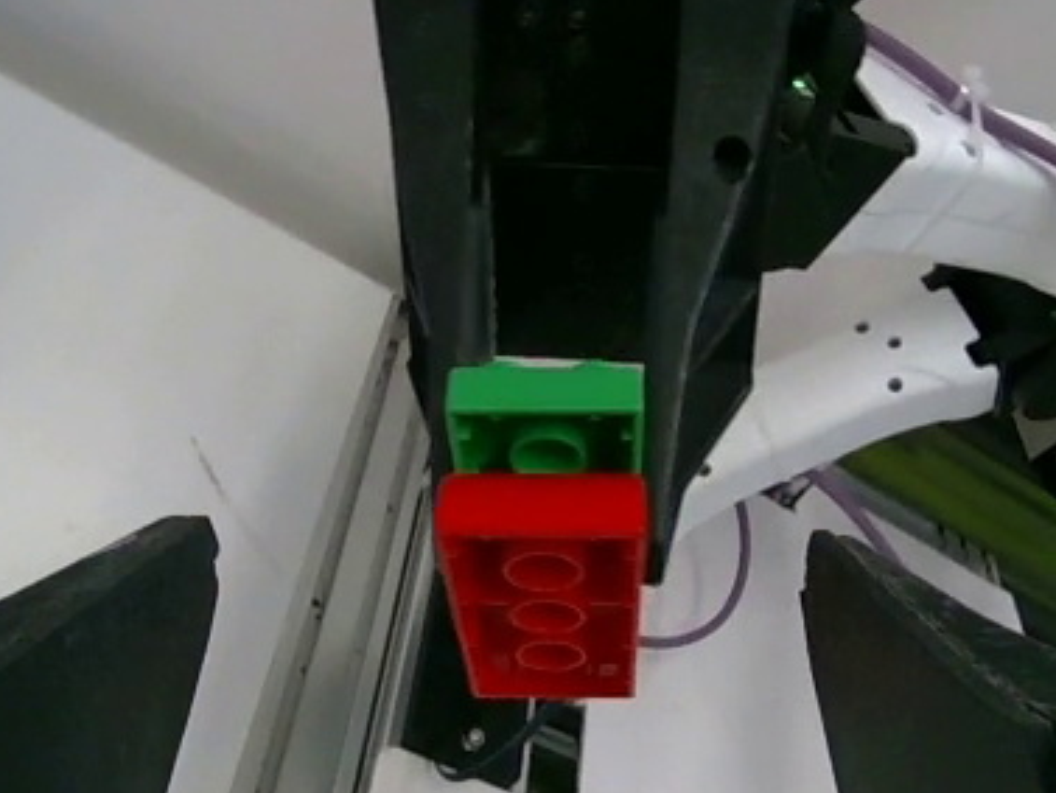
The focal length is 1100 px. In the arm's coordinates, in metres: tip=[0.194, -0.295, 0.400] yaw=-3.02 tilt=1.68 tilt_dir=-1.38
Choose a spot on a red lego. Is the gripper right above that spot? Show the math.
Red lego: at (542, 587)
Where the gripper would land: below the picture
Offset right in the picture ≈ 0.019 m
Offset up in the picture ≈ 0.016 m
Picture right, in the arm's axes = (cos(yaw), sin(yaw)) = (cos(-3.02), sin(-3.02)) = (-0.993, -0.121)
Picture up, in the arm's axes = (-sin(yaw), cos(yaw)) = (0.121, -0.993)
Move = offset right * picture right + offset up * picture up = 0.019 * (-0.993, -0.121) + 0.016 * (0.121, -0.993) = (-0.017, -0.018) m
Target = tip + move = (0.194, -0.295) + (-0.017, -0.018) = (0.177, -0.313) m
Length of the move = sqrt((-0.017)^2 + (-0.018)^2) = 0.025 m
Lined up (within 0.02 m)? 0.025 >= 0.02, so no
